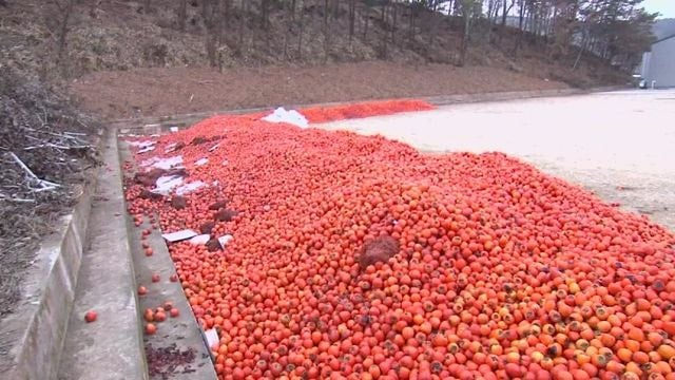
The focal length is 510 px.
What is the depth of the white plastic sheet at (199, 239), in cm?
450.4
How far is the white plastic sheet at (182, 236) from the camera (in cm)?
462.5
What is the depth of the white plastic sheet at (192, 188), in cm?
626.2
